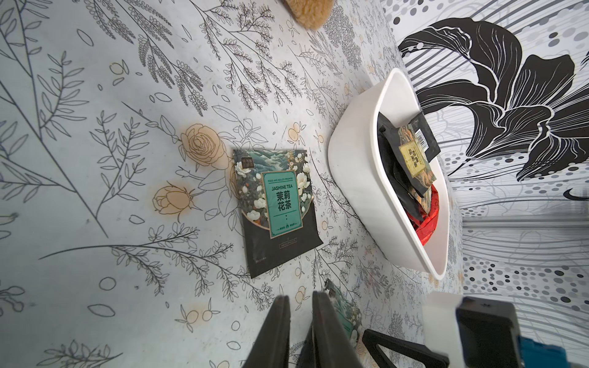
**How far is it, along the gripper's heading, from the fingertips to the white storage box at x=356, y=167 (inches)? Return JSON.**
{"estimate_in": 4.9}

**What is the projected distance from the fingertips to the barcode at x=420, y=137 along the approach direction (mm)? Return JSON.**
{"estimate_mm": 230}

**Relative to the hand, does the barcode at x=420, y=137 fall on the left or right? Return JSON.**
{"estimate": "right"}

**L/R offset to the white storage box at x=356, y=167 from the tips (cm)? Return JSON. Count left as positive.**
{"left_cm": -5.7}

